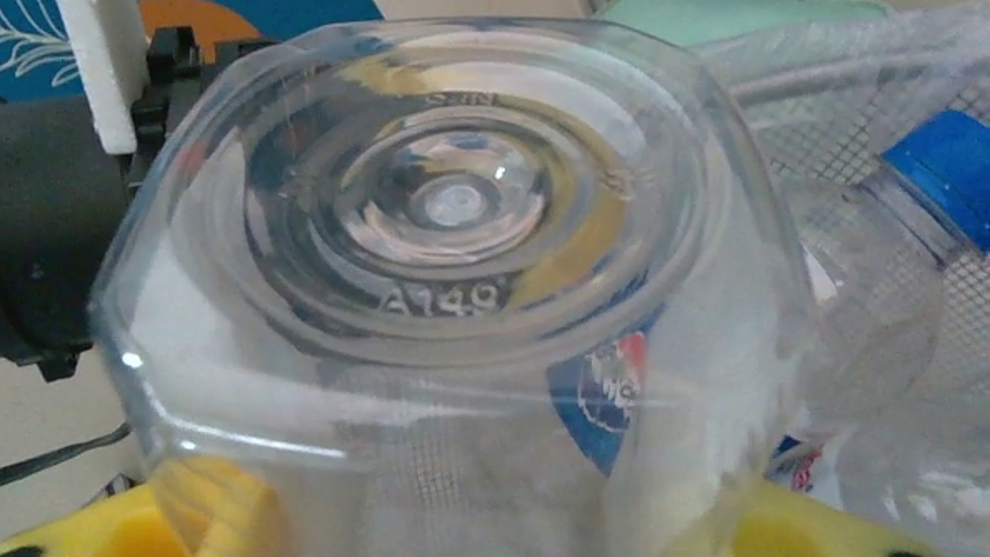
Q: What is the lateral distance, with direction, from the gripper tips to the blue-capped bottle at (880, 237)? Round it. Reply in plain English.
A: 10 cm to the right to line up with the blue-capped bottle at (880, 237).
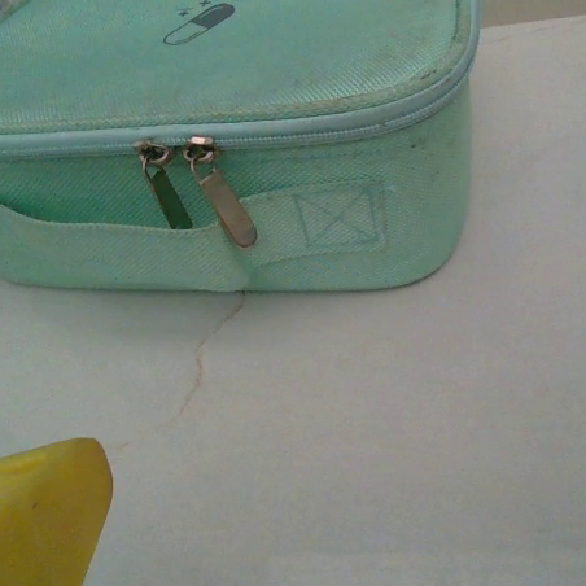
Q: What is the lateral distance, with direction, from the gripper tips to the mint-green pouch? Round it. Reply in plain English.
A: 7 cm to the left to line up with the mint-green pouch.
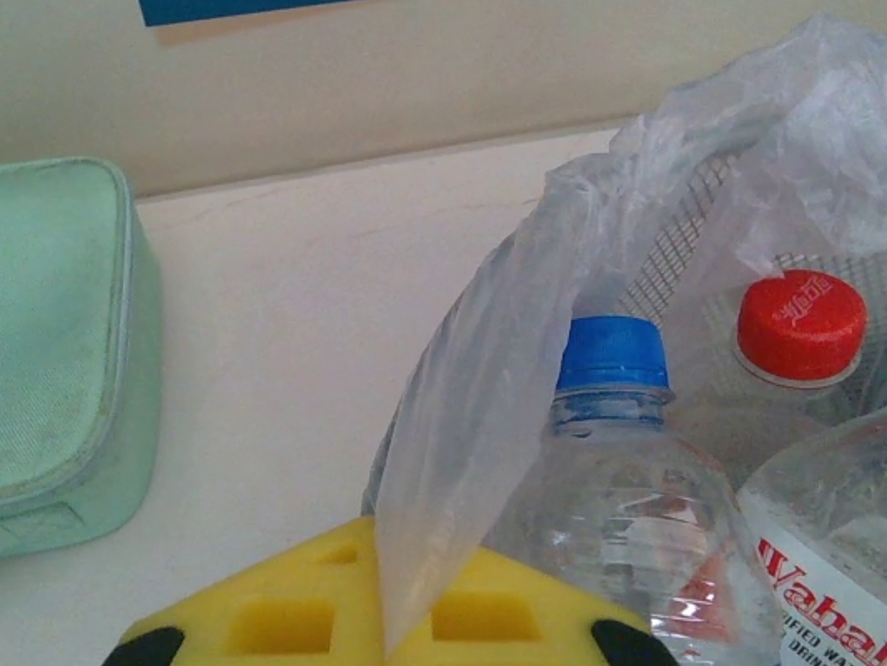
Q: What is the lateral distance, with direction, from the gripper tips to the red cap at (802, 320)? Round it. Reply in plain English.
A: 10 cm to the right to line up with the red cap at (802, 320).
